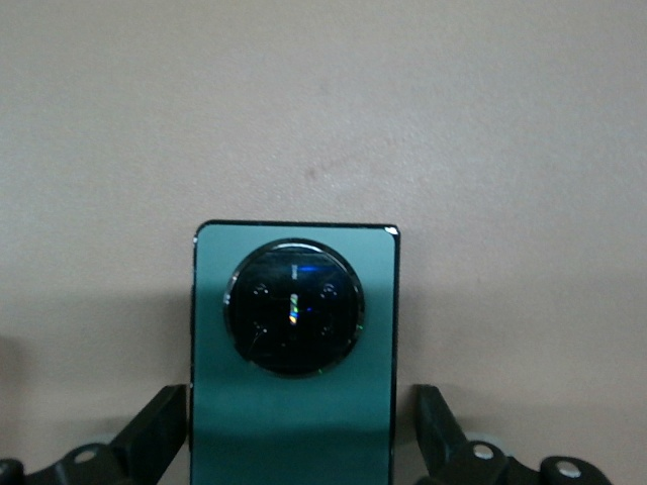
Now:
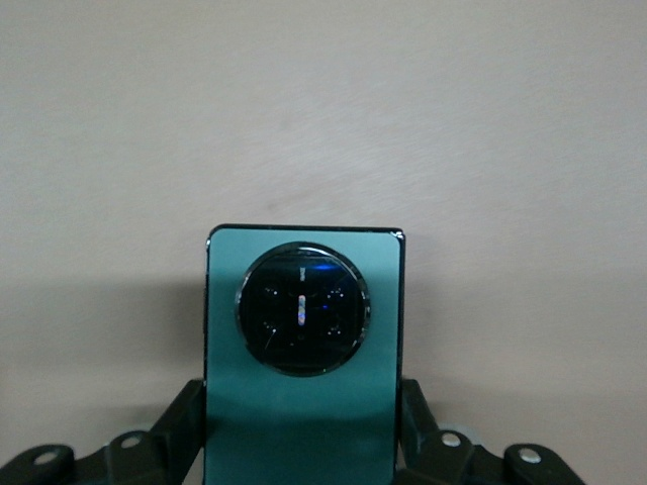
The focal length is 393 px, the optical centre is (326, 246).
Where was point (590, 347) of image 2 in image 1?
out of view
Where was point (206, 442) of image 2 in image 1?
moved
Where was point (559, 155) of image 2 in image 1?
[610, 109]
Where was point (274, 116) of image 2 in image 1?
[305, 79]
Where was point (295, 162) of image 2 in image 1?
[329, 126]
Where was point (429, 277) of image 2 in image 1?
[474, 243]
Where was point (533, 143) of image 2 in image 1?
[581, 98]
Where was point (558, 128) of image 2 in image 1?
[608, 81]
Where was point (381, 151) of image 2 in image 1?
[419, 111]
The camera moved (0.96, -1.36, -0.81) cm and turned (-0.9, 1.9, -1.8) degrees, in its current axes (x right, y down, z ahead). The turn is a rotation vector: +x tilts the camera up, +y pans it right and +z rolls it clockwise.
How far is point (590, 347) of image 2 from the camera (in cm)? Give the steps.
In image 1: out of view, so can't triangulate
Depth by eye ≈ 15.8 cm
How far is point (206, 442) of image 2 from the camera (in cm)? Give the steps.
In image 1: it moved, so can't triangulate
Depth by eye ≈ 13.2 cm
